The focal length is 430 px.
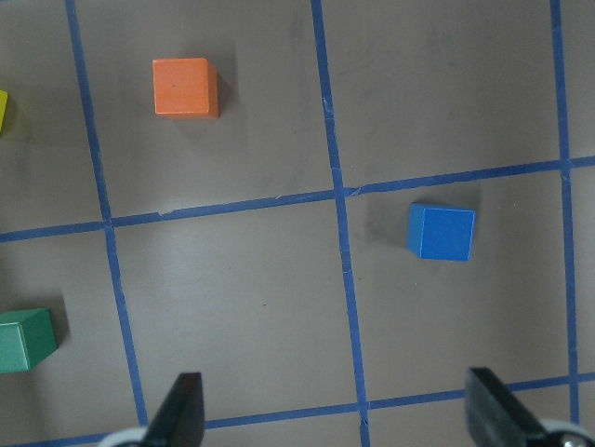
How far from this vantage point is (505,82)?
43.3 centimetres

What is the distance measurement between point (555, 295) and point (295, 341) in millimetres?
283

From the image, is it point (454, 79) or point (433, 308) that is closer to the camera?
point (454, 79)

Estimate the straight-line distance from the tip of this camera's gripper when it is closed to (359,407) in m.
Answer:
0.354

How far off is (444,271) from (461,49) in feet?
0.738

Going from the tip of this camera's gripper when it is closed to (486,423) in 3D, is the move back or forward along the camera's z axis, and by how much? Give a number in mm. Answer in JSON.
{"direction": "back", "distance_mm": 32}

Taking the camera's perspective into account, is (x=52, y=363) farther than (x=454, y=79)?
Yes

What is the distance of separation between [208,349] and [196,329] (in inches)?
1.03

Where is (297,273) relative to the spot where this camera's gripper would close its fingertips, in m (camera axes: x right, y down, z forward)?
(-0.013, -0.005, 0.298)

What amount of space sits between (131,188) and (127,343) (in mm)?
167

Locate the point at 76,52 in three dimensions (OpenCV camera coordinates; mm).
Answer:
(-222, -170, 429)

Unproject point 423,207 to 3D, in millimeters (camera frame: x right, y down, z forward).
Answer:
(117, -15, 409)

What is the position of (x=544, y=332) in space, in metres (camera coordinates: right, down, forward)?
(0.265, 0.118, 0.467)

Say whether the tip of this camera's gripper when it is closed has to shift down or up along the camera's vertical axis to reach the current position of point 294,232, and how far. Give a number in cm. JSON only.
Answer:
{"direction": "up", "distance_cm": 4.8}

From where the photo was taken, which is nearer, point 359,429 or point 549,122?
point 549,122

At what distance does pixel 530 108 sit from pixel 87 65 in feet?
1.465

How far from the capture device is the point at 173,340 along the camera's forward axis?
468mm

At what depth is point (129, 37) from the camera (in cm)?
42.8

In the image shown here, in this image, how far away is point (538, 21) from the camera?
0.425m

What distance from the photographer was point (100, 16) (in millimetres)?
425

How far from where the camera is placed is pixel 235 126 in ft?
1.440

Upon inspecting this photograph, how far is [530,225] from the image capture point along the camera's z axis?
452 mm

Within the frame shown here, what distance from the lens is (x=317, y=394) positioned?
0.476 m

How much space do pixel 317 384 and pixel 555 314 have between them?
268 millimetres

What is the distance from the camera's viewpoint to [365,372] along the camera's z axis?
0.473 meters
